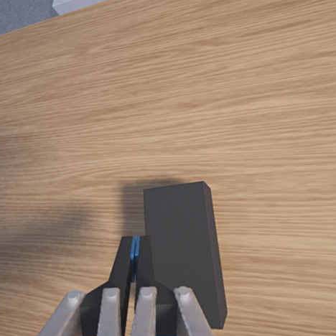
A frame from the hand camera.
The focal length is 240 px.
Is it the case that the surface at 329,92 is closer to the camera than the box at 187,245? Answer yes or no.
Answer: No.
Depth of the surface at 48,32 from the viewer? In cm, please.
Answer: Approx. 35 centimetres.
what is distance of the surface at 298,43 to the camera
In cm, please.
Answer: Approx. 23 centimetres.
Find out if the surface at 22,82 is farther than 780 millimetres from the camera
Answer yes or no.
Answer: No.
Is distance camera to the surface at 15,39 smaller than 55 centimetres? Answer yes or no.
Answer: Yes.
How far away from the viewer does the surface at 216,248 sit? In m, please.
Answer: Approx. 0.19 metres.
